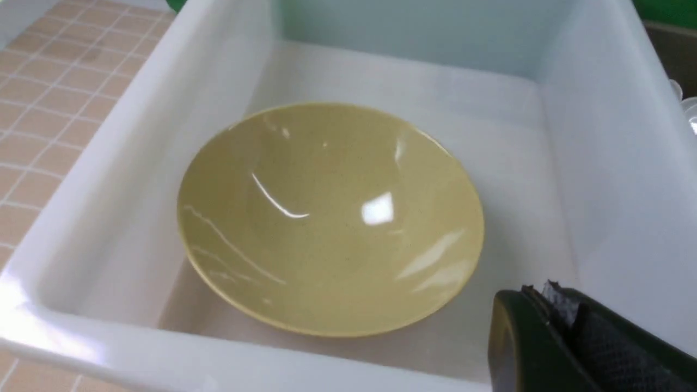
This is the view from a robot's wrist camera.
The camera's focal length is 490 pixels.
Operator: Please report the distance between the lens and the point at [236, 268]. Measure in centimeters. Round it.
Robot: 36 cm
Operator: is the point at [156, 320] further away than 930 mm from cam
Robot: no
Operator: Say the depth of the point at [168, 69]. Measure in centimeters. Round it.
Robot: 36 cm
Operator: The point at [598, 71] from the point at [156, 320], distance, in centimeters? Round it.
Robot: 47 cm
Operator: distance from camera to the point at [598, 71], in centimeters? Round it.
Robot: 49 cm
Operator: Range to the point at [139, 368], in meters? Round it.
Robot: 0.22 m
